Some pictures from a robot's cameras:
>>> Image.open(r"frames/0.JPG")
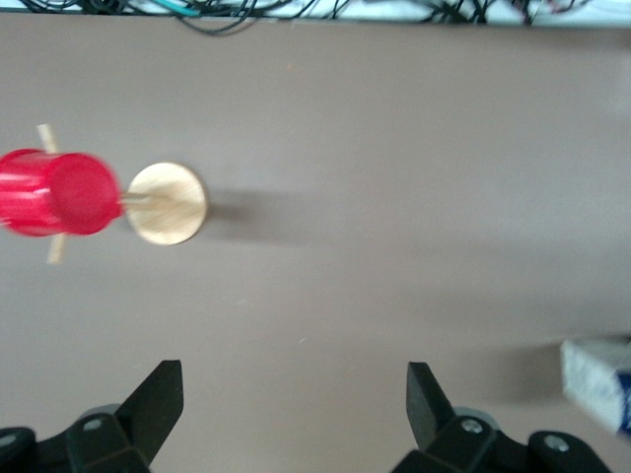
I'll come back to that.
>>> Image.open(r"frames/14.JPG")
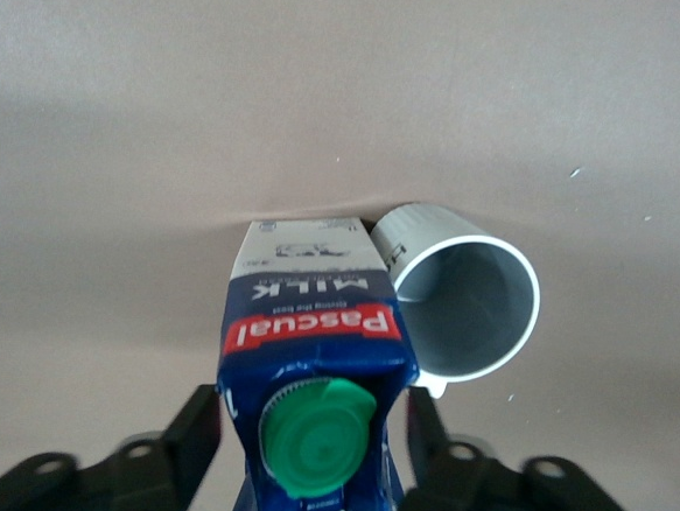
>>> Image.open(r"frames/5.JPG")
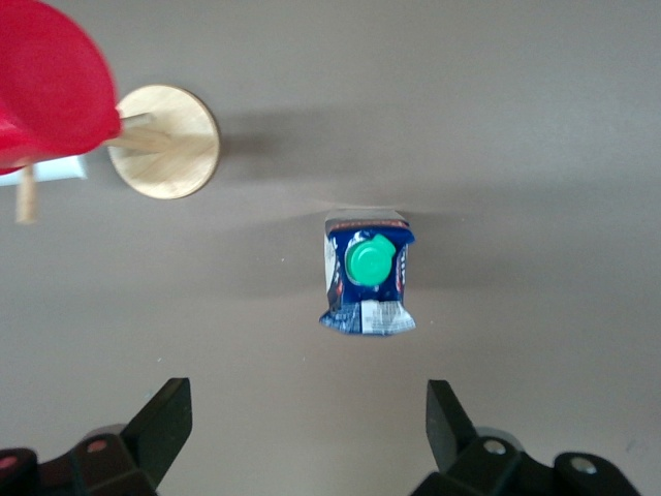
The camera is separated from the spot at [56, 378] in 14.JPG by 32 cm.
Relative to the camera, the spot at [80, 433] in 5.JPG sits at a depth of 53 cm.
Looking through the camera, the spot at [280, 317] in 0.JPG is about 58 cm away.
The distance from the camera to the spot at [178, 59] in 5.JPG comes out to 43 cm.
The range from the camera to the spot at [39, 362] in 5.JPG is 51 cm.
